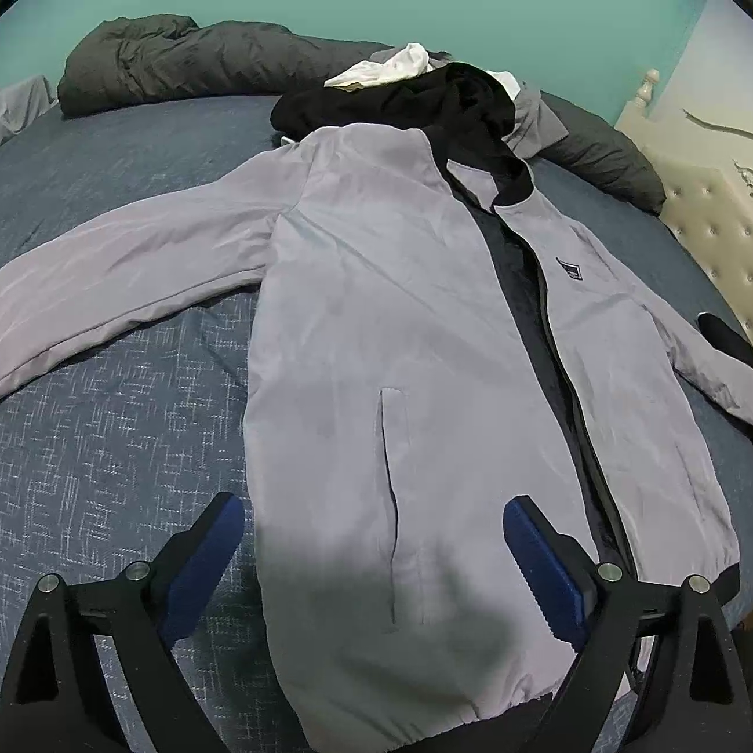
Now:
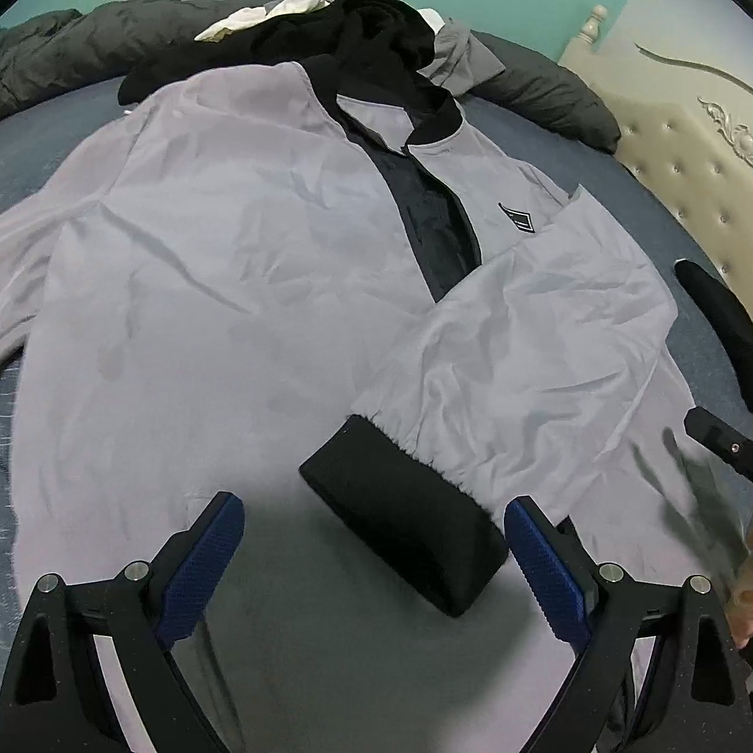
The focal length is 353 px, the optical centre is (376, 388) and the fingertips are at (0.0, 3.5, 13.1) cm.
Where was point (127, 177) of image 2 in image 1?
[310, 194]
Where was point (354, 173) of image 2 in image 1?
[461, 224]
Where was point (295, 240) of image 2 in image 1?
[432, 264]
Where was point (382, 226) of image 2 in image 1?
[480, 264]
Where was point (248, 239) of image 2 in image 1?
[404, 257]
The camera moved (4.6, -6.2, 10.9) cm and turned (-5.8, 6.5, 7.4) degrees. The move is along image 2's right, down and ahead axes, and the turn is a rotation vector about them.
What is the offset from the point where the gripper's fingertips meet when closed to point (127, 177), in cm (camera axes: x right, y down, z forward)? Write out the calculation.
In image 1: (310, 194)
Lens distortion: too large to triangulate
Estimated depth ≈ 15.8 cm
Right of the camera ≈ -16.5 cm
Down from the camera ≈ -14.0 cm
Offset = (right, down, depth) - fingertips = (-16.5, -14.0, 15.8) - (0.0, 3.5, 13.1) = (-16.5, -17.5, 2.7) cm
Between the fingers? no
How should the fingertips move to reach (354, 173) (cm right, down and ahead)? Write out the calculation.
In image 1: (461, 224)
Lens distortion: too large to triangulate
Estimated depth ≈ 23.1 cm
Right of the camera ≈ -1.6 cm
Down from the camera ≈ -16.3 cm
Offset = (right, down, depth) - fingertips = (-1.6, -16.3, 23.1) - (0.0, 3.5, 13.1) = (-1.6, -19.8, 10.0) cm
Between the fingers? no
